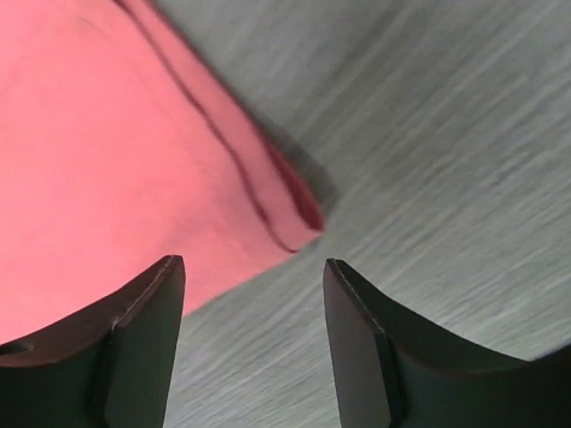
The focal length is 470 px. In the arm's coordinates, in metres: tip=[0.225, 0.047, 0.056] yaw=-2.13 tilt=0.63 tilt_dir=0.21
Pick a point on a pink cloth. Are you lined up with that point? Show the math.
Pink cloth: pixel (59, 148)
Going straight down, the gripper lands at: (303, 217)
Offset right in the image ≈ -0.129 m
Offset up in the image ≈ 0.011 m
Image right, in the arm's axes = (cos(yaw), sin(yaw)) = (cos(-2.13), sin(-2.13)) = (-0.531, -0.848)
Image up, in the arm's axes = (-sin(yaw), cos(yaw)) = (0.848, -0.531)
Move = offset right · image right + offset up · image up = -0.129 · (-0.531, -0.848) + 0.011 · (0.848, -0.531) = (0.078, 0.104) m
New position = tip + move = (0.225, 0.047) + (0.078, 0.104) = (0.303, 0.151) m
Distance to move = √(0.078² + 0.104²) = 0.130 m
Lined up (within 0.02 m)? 0.130 ≥ 0.02, so no
